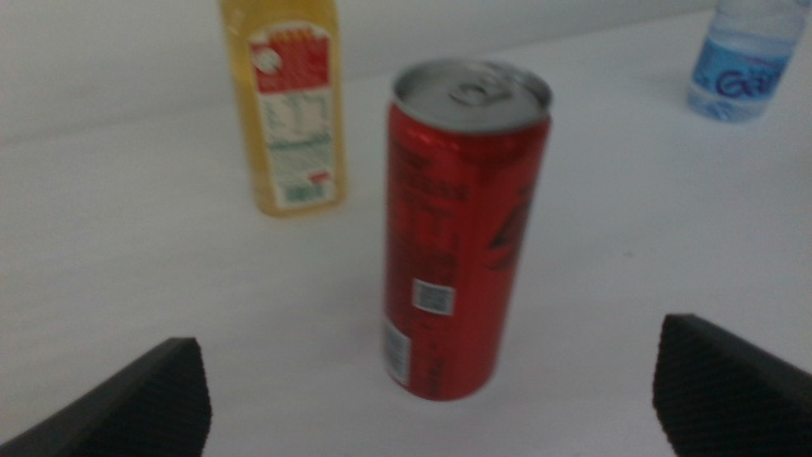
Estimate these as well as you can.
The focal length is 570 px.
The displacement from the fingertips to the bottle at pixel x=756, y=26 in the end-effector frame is twenty-five centimetres right, six centimetres up and thirty-five centimetres forward.
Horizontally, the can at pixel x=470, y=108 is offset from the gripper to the right.
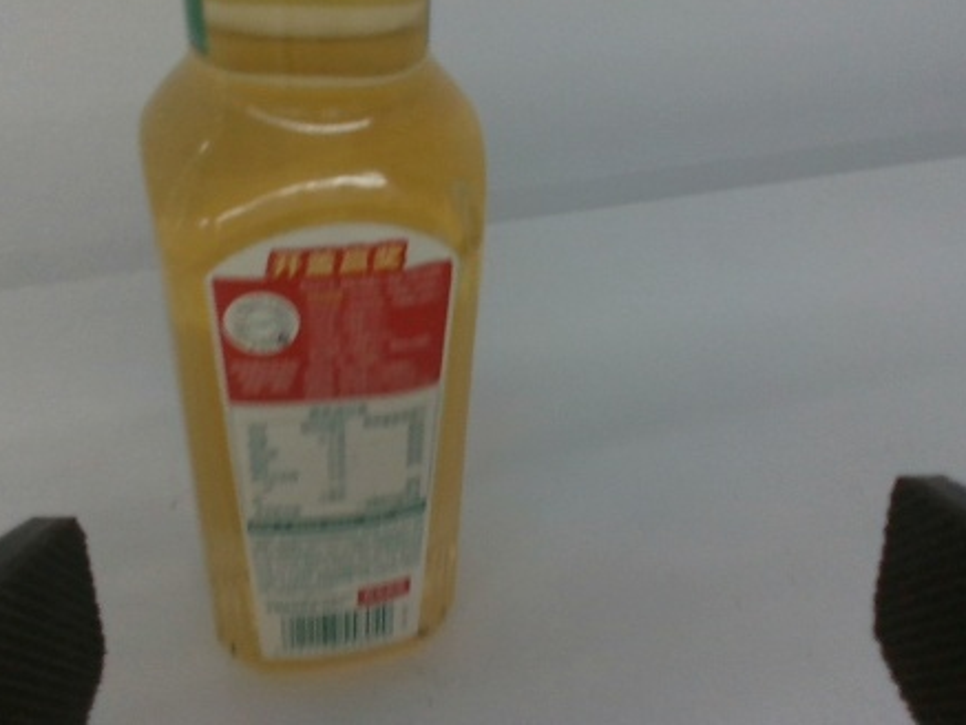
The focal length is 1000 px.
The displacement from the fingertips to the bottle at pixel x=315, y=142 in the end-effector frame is three centimetres left, four centimetres up and six centimetres forward.
